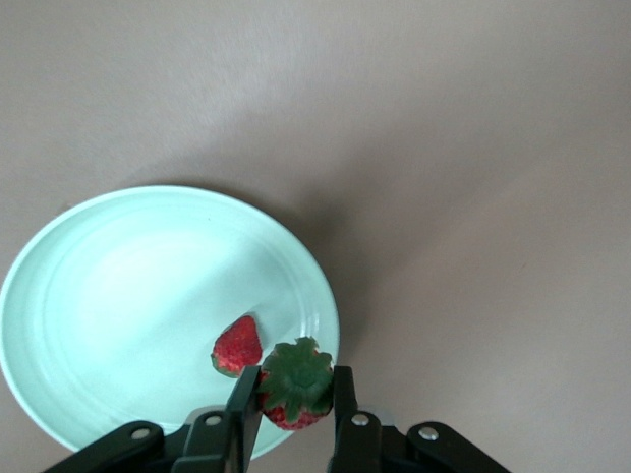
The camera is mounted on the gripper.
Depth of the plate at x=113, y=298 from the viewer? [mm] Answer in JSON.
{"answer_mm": 249}

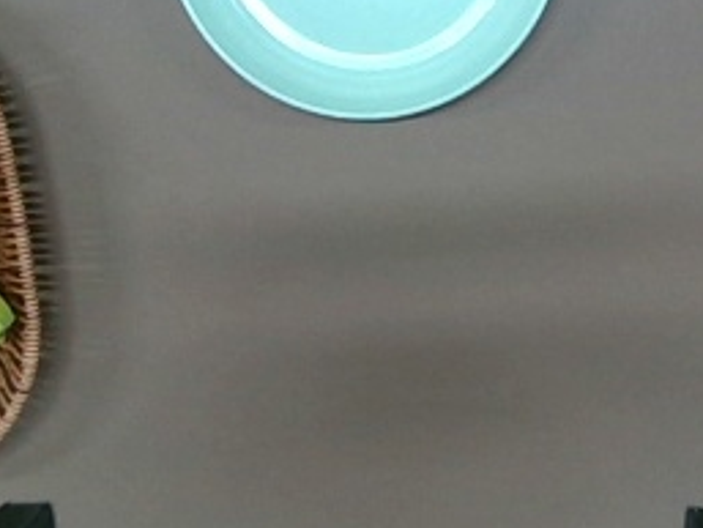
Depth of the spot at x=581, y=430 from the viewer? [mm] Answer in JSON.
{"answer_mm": 585}

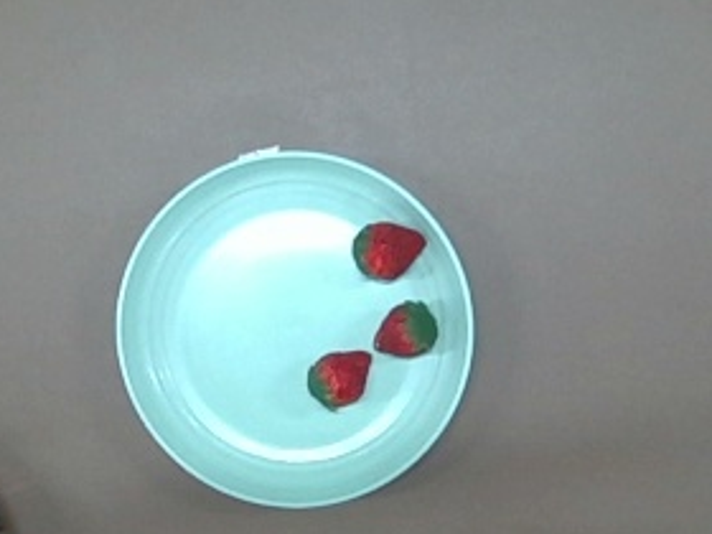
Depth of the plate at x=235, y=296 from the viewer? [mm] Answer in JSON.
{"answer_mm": 563}

